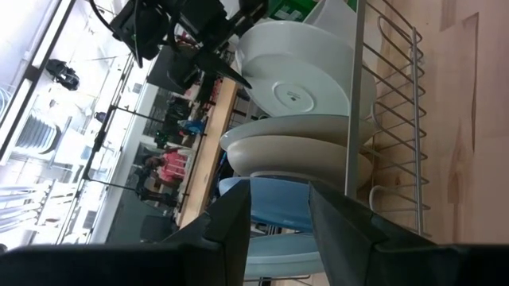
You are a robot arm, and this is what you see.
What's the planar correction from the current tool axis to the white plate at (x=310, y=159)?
4.5 centimetres right, 4.9 centimetres down
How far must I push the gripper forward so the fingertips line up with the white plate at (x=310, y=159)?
15.0 centimetres
